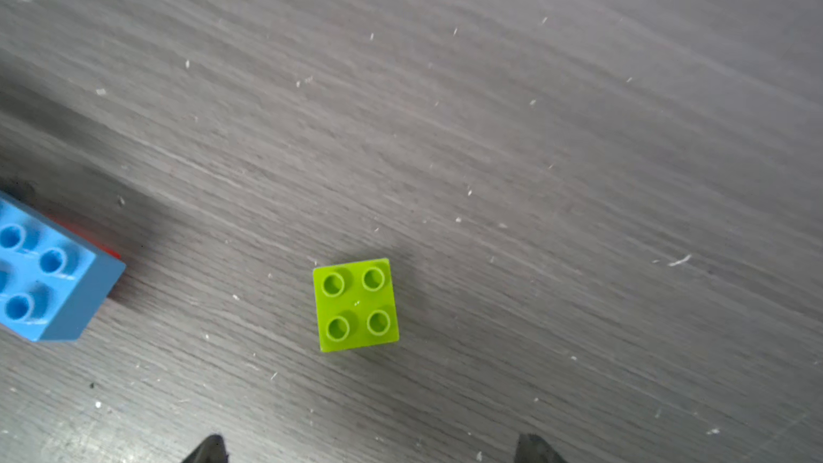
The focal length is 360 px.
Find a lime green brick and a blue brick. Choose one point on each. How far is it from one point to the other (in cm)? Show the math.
Lime green brick: pixel (356, 303), depth ≈ 13.8 cm
Blue brick: pixel (5, 262), depth ≈ 12.6 cm
Difference across the image ≈ 12.3 cm
Depth difference = 13.8 - 12.6 = 1.2 cm
Distance = sqrt(difference across the image^2 + depth difference^2) = sqrt(12.3^2 + 1.2^2) = 12.4 cm
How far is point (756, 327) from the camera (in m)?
0.16
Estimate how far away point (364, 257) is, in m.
0.16
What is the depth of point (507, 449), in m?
0.15
